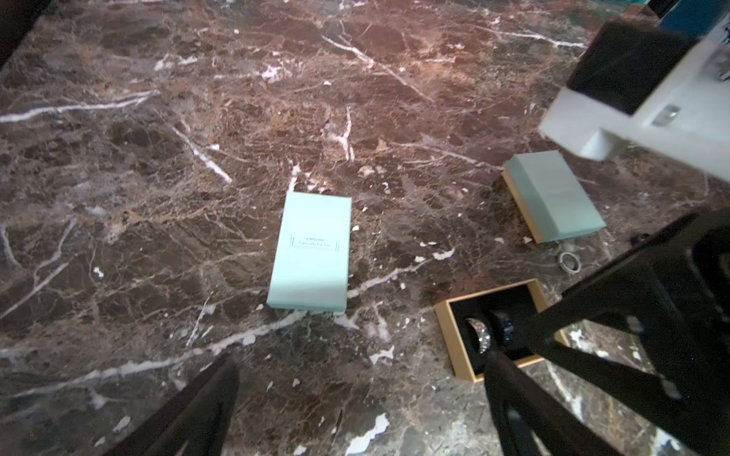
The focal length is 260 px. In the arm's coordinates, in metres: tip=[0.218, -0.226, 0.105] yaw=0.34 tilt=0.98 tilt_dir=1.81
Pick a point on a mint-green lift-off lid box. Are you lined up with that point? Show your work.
Mint-green lift-off lid box: at (313, 247)
Spot straight below the gripper: (336, 368)
Offset right in the image ≈ -0.022 m
Offset up in the image ≈ 0.070 m
Image right, in the arm's axes = (cos(yaw), sin(yaw)) = (cos(0.34), sin(0.34)) = (0.943, 0.333)
Image up, in the arm's axes = (-sin(yaw), cos(yaw)) = (-0.333, 0.943)
Move = offset right · image right + offset up · image up = -0.022 · (0.943, 0.333) + 0.070 · (-0.333, 0.943) = (-0.044, 0.059) m
New position = tip + move = (0.218, -0.226) + (-0.044, 0.059) = (0.174, -0.167) m
Distance to move = √((-0.044)² + 0.059²) = 0.074 m
Lined up (within 0.02 m)? 0.074 ≥ 0.02, so no
